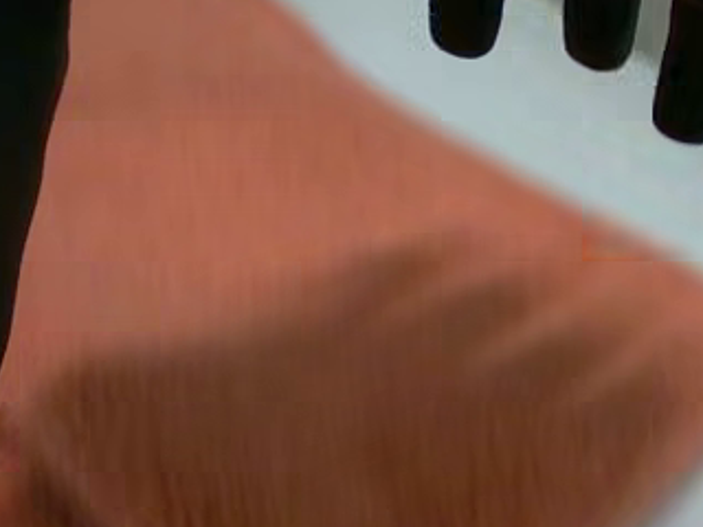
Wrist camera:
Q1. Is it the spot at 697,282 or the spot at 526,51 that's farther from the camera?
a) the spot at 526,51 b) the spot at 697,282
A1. a

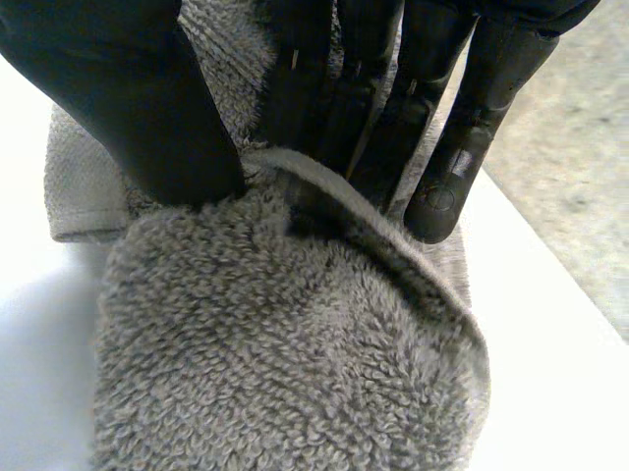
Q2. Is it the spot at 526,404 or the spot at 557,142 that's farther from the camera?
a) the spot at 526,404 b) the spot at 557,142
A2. b

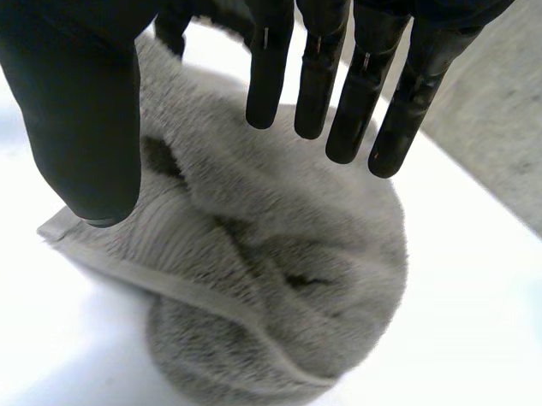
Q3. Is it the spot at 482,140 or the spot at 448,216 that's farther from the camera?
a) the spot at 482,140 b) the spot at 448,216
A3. a

